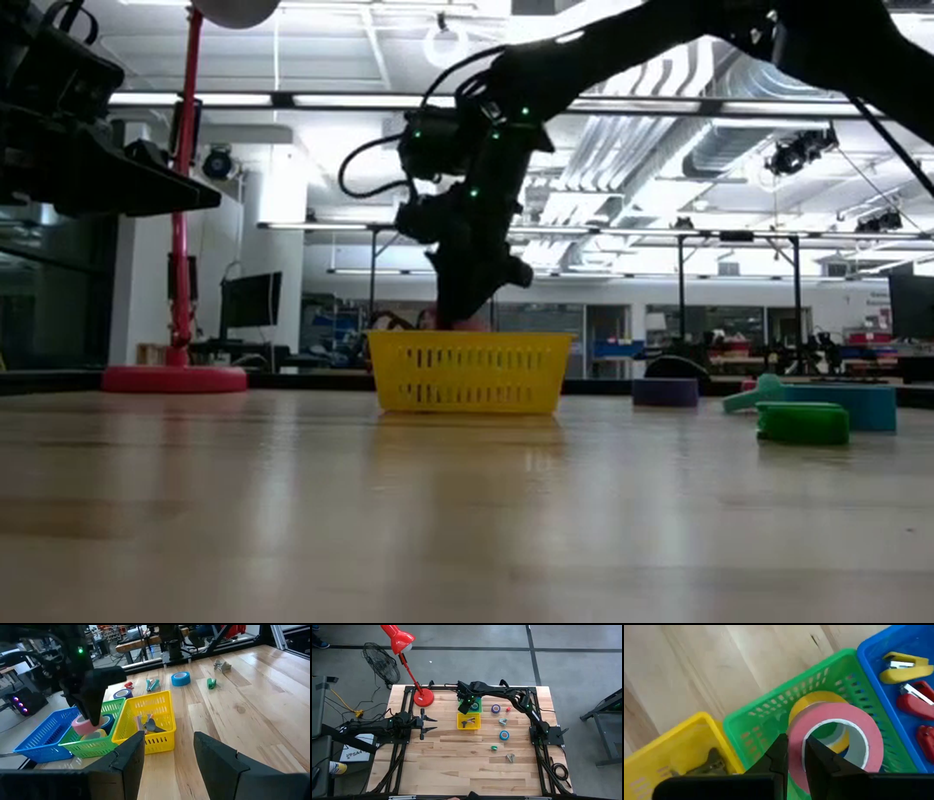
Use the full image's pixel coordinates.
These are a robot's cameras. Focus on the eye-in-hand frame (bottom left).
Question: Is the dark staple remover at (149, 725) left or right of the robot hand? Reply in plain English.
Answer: Aligning the TCP with the dark staple remover at (149, 725) requires a shift to the left.

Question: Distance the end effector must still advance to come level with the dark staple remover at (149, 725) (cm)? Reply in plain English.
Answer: Only counting the approach direction, the dark staple remover at (149, 725) is forward of the fingertip plane by 19 centimeters.

